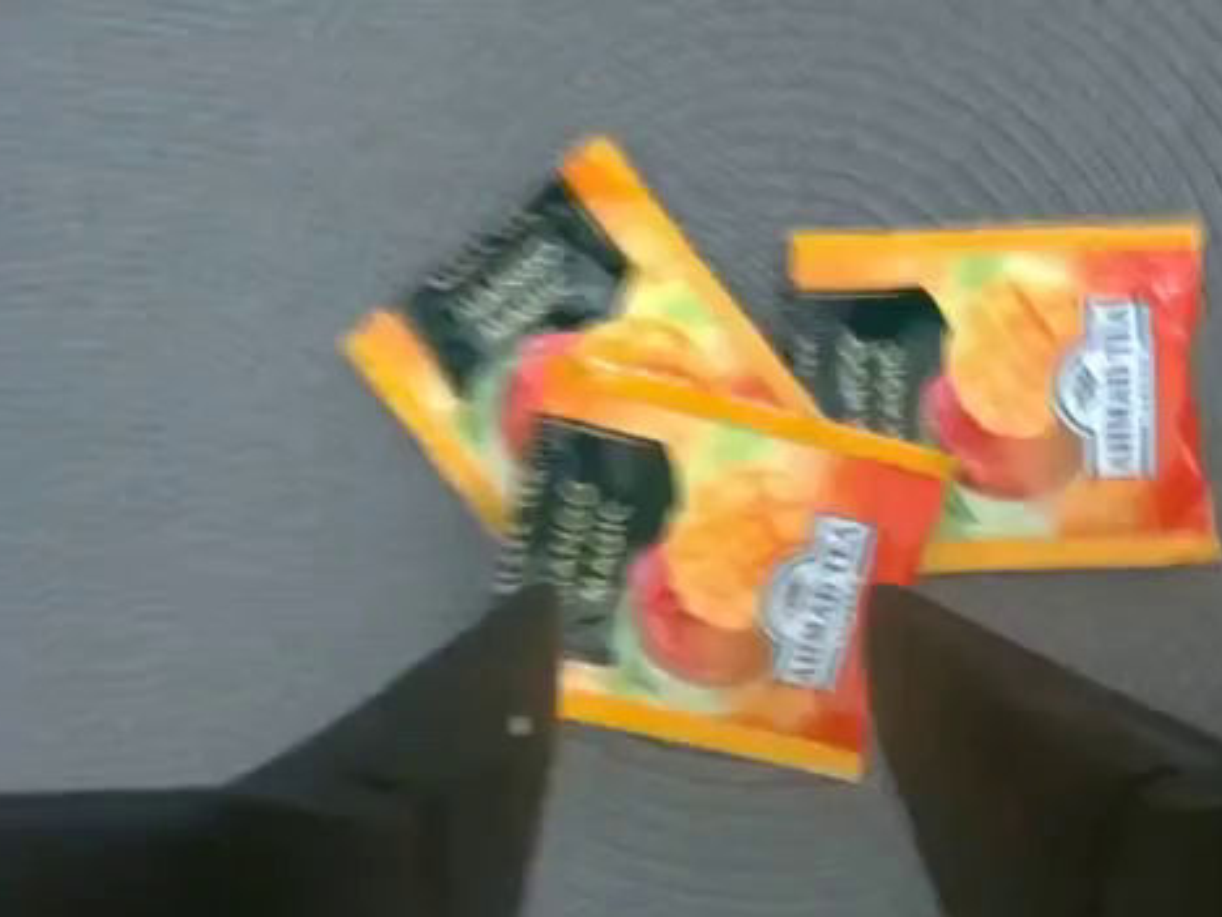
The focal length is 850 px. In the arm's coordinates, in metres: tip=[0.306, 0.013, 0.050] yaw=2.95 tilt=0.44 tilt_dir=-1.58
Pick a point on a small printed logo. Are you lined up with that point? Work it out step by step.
Small printed logo: at (813, 596)
Spot straight below the gripper: (718, 594)
Offset right in the picture ≈ 0.017 m
Offset up in the picture ≈ -0.001 m
Picture right, in the arm's axes = (cos(yaw), sin(yaw)) = (cos(2.95), sin(2.95)) = (-0.982, 0.190)
Picture up, in the arm's axes = (-sin(yaw), cos(yaw)) = (-0.190, -0.982)
Move = offset right × picture right + offset up × picture up = 0.017 × (-0.982, 0.190) + (-0.001) × (-0.190, -0.982) = (-0.017, 0.004) m
Goal = tip + move = (0.306, 0.013) + (-0.017, 0.004) = (0.289, 0.017) m
Length of the move = √((-0.017)² + 0.004²) = 0.017 m
Lined up (within 0.02 m)? 0.017 < 0.02, so yes
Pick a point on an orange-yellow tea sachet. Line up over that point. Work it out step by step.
Orange-yellow tea sachet: at (993, 340)
Spot straight below the gripper: (718, 594)
Offset right in the picture ≈ 0.053 m
Offset up in the picture ≈ 0.048 m
Picture right, in the arm's axes = (cos(yaw), sin(yaw)) = (cos(2.95), sin(2.95)) = (-0.982, 0.190)
Picture up, in the arm's axes = (-sin(yaw), cos(yaw)) = (-0.190, -0.982)
Move = offset right × picture right + offset up × picture up = 0.053 × (-0.982, 0.190) + 0.048 × (-0.190, -0.982) = (-0.061, -0.037) m
Goal = tip + move = (0.306, 0.013) + (-0.061, -0.037) = (0.245, -0.024) m
Length of the move = √((-0.061)² + (-0.037)²) = 0.071 m
Lined up before moving (within 0.02 m)? 0.071 ≥ 0.02, so no
